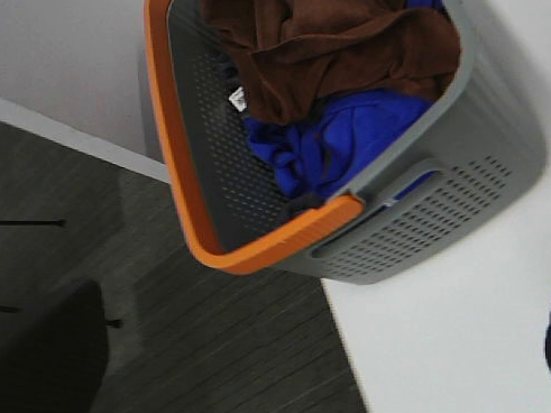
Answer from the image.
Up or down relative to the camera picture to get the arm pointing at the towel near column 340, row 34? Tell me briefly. That's a move up.
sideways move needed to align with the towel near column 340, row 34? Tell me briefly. 1.7 cm right, more or less.
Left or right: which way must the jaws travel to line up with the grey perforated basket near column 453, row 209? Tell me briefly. Right, that's it.
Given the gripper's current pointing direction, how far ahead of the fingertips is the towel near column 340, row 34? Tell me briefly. It's 40.4 cm.
